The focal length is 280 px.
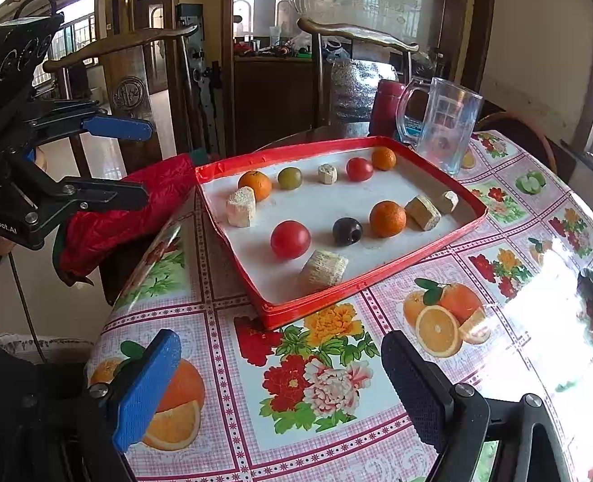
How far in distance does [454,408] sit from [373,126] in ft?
1.947

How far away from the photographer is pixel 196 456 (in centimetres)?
11.6

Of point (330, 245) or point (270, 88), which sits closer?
point (330, 245)

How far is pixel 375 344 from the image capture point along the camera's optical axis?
0.182 meters

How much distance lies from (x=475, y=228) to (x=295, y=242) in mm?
241

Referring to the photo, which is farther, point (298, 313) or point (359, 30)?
point (359, 30)

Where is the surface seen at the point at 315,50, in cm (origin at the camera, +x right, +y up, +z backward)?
(6.2, 53.7, -64.8)

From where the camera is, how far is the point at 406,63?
770 millimetres

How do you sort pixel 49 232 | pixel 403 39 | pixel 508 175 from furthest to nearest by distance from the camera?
1. pixel 403 39
2. pixel 508 175
3. pixel 49 232

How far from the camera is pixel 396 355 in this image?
0.301 feet

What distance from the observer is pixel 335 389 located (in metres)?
0.157

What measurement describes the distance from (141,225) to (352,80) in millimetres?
688

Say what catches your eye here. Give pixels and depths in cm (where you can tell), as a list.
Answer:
- red cloth (128, 216)
- red-rimmed tray (361, 252): 24.7 cm
- orange (387, 218): 24.9 cm
- dark plum (347, 231): 24.1 cm
- red tomato (290, 240): 21.9 cm

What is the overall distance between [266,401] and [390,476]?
93mm

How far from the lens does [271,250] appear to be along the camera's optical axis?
24.1 centimetres

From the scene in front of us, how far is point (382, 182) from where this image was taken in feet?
1.130

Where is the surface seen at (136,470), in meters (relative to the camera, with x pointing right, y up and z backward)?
(-0.092, -0.134, -0.099)

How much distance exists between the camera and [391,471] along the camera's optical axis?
0.116 metres
